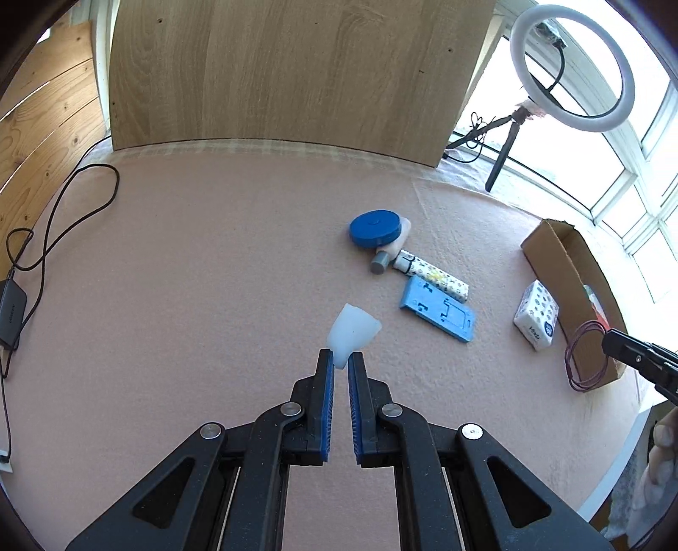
The distance between the lens and the spot at (x=463, y=213) is 0.335 m.
The z-distance from the camera to the spot at (x=251, y=110) is 0.286 m.
From the camera's viewpoint, the closer of the spot at (x=304, y=253) and the spot at (x=404, y=85) is the spot at (x=304, y=253).
The depth of the spot at (x=227, y=294) is 0.193 m.
Seen from the camera, the spot at (x=440, y=309) lies at a depth of 0.227 m.
The spot at (x=284, y=121) appears at a camera distance of 0.308 m.
The real-world distance between the spot at (x=404, y=85) and the spot at (x=440, y=309) is approximately 0.315 m.
